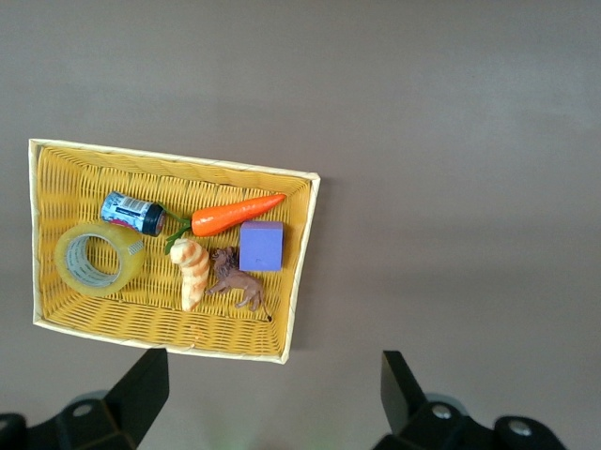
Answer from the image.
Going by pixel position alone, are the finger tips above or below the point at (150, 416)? Above
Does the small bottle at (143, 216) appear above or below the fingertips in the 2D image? Above
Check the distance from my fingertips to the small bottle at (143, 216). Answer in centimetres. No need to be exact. About 42 centimetres
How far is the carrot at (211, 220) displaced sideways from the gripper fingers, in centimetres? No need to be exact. Left 12 centimetres
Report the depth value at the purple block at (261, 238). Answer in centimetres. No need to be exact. About 51 centimetres
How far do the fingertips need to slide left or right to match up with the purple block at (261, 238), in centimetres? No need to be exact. Left 4 centimetres
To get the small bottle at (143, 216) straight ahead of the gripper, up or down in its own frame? Up
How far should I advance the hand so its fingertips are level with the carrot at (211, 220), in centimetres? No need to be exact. About 38 centimetres
